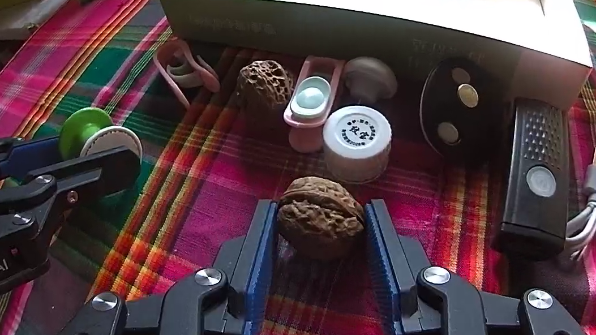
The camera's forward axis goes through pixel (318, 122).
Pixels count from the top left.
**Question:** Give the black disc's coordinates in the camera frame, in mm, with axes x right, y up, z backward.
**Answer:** (54, 7, -133)

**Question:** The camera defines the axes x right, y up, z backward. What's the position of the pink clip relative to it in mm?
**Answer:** (-70, 25, -173)

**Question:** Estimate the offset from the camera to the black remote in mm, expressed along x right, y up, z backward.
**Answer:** (79, -20, -108)

